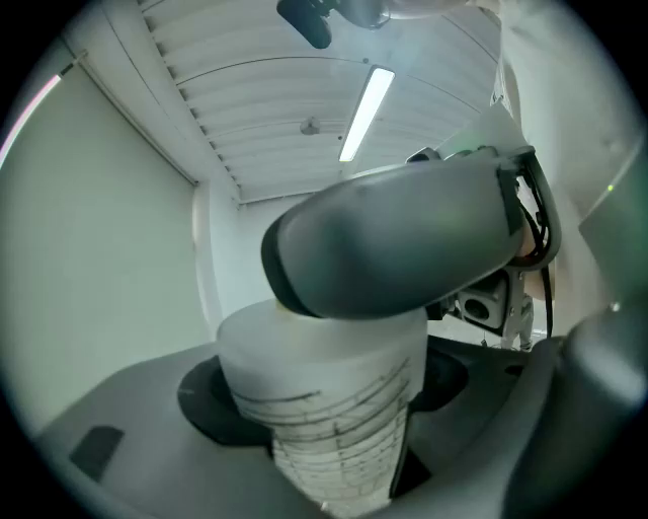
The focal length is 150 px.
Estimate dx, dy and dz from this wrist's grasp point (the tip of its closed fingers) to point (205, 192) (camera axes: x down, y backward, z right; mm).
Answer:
(-847, -1373, -1487)

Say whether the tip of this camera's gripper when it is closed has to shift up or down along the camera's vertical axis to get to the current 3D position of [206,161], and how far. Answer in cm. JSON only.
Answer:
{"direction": "up", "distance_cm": 110.8}

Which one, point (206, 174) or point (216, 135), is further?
point (206, 174)

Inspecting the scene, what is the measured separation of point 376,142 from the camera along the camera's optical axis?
2020mm

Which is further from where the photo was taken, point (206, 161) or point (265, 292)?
point (265, 292)

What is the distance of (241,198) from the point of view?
97.62 inches

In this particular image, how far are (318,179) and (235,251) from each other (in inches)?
76.86

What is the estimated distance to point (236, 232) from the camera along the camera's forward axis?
2.318 m

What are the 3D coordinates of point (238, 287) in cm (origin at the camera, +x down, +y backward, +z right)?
(43.5, -199.9, -127.0)

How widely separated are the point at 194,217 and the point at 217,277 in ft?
2.495

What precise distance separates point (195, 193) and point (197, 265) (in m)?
0.899

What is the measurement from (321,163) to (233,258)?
80.50 inches

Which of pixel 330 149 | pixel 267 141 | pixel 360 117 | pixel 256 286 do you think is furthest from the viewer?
pixel 256 286

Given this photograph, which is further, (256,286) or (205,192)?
(256,286)

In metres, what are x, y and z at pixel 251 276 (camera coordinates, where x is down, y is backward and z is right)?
(0.326, -2.453, -1.287)

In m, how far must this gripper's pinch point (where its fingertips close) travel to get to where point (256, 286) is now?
2.669

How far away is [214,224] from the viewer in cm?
156.5

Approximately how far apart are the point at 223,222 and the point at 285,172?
1.261m

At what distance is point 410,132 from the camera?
1822 mm

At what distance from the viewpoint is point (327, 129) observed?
1.635 metres

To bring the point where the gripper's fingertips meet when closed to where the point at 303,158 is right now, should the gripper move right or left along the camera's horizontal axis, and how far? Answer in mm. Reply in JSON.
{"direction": "left", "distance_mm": 363}

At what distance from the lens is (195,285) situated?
4.278 ft

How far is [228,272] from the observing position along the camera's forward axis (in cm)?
177.8

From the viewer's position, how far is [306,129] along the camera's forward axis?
120.6 cm

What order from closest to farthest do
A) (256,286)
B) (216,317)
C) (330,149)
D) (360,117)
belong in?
(360,117) < (216,317) < (330,149) < (256,286)

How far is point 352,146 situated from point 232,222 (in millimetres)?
2055

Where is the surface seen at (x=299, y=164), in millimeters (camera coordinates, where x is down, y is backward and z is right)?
(-1470, -2184, -434)
